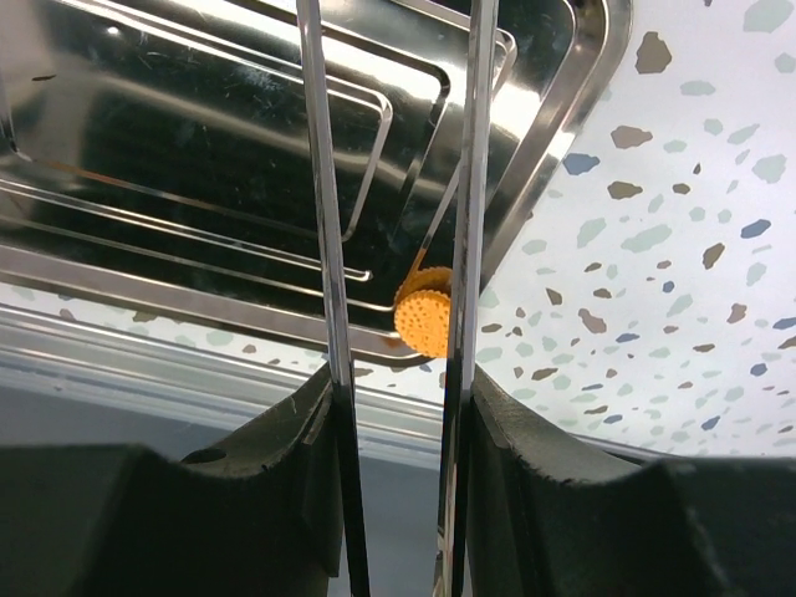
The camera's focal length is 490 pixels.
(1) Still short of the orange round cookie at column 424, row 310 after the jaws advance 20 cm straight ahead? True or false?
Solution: false
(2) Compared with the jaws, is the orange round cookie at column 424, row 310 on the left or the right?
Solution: right
